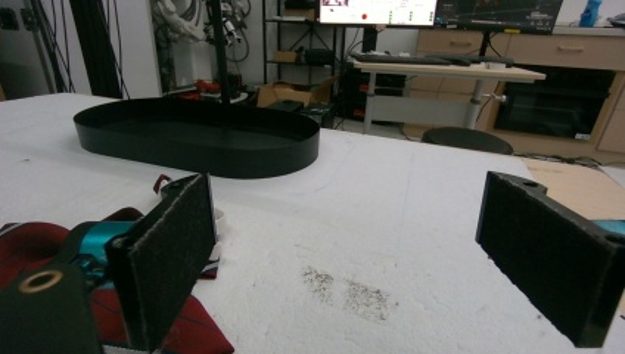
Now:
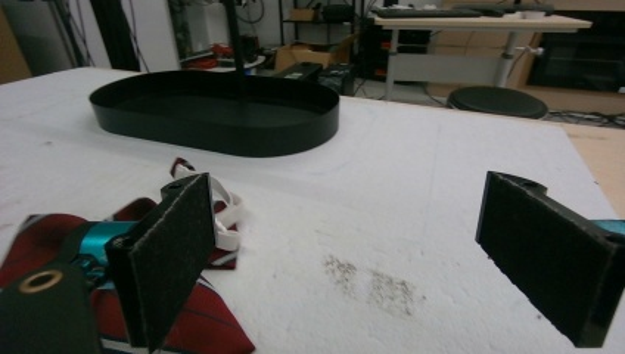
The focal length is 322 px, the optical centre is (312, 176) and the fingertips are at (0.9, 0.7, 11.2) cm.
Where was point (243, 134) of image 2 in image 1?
[227, 156]
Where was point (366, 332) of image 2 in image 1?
[342, 335]
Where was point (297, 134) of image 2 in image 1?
[278, 158]
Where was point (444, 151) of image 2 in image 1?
[416, 177]
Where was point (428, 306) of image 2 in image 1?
[400, 311]
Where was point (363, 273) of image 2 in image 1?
[340, 283]
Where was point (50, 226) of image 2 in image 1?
[28, 234]
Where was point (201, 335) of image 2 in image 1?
[181, 337]
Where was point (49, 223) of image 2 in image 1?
[27, 231]
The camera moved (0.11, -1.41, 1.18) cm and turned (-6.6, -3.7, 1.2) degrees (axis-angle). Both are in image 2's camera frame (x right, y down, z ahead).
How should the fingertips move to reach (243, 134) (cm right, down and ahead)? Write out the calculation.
Same point in image 1: (227, 156)
Lens distortion: small
With the camera's turn undone = (227, 156) rotated by (6.6, 3.7, -1.2) degrees = (247, 120)
Shift in y = 120 − 134 = -14 px
Pixels from centre = 120 − 176 = -56 px
Depth = (focal length × move down − pixels from centre × move ahead) / shift = (322 × (-1.41) − (-56) × 1.18) / (-14) = (-454.02 − (-66.08)) / (-14) = -387.94 / (-14) = 27.7 cm
Right of the camera = (x − centre x) × depth / focal length = (243 − 312) × 27.7 / 322 = -5.9 cm
Down from the camera = (y − centre y) × depth / focal length = (134 − 176) × 27.7 / 322 = -3.6 cm
Offset = (right, down, depth) − fingertips = (-5.9, -3.6, 27.7) − (0.9, 0.7, 11.2) = (-6.8, -4.3, 16.5) cm
Between the fingers? no
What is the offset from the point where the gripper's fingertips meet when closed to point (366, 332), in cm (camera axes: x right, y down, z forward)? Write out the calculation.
Same point in image 1: (342, 335)
Lens distortion: small
With the camera's turn undone = (342, 335) rotated by (6.6, 3.7, -1.2) degrees = (364, 291)
Shift in y = 291 − 332 = -41 px
Pixels from centre = 291 − 176 = 115 px
Depth = (focal length × move down − pixels from centre × move ahead) / shift = (322 × (-1.41) − 115 × 1.18) / (-41) = (-454.02 − 135.7) / (-41) = -589.72 / (-41) = 14.4 cm
Right of the camera = (x − centre x) × depth / focal length = (366 − 312) × 14.4 / 322 = 2.4 cm
Down from the camera = (y − centre y) × depth / focal length = (332 − 176) × 14.4 / 322 = 7.0 cm
Offset = (right, down, depth) − fingertips = (2.4, 7.0, 14.4) − (0.9, 0.7, 11.2) = (1.5, 6.3, 3.2) cm
Between the fingers? no
